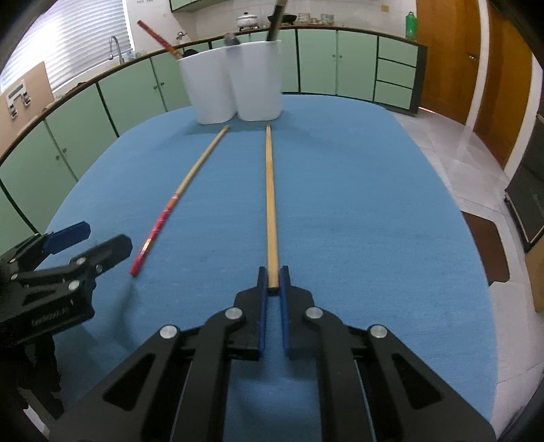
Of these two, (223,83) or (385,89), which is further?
(385,89)

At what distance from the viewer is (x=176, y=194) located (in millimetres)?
185

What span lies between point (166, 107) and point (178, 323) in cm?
182.9

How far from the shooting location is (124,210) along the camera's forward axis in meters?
0.187

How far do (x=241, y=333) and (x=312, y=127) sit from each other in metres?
0.264

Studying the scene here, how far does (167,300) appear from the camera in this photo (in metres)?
0.122

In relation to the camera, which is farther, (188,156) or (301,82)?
(301,82)

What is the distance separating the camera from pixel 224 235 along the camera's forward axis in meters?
0.154

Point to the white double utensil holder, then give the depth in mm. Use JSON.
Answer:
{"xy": [238, 84], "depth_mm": 241}

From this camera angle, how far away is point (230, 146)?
0.240 m

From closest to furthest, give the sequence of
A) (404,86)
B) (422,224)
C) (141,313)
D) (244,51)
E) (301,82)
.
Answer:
1. (141,313)
2. (422,224)
3. (244,51)
4. (404,86)
5. (301,82)

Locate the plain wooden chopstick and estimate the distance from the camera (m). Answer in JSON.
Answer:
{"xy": [271, 204], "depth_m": 0.160}

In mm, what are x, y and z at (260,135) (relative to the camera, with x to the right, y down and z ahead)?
(-15, -112, 252)

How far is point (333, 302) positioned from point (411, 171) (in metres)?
0.173

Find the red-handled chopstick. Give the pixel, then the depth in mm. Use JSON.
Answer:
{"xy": [174, 199], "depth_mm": 181}

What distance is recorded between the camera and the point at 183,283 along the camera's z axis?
0.427 feet

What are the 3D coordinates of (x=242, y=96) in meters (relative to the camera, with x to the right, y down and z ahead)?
(-0.042, -0.180, 0.256)

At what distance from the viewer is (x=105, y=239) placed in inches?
6.41

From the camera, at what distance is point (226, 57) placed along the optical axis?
21.1cm

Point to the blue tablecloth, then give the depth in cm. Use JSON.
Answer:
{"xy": [357, 211], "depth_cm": 15.8}

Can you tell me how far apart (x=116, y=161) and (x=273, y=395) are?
0.384 meters
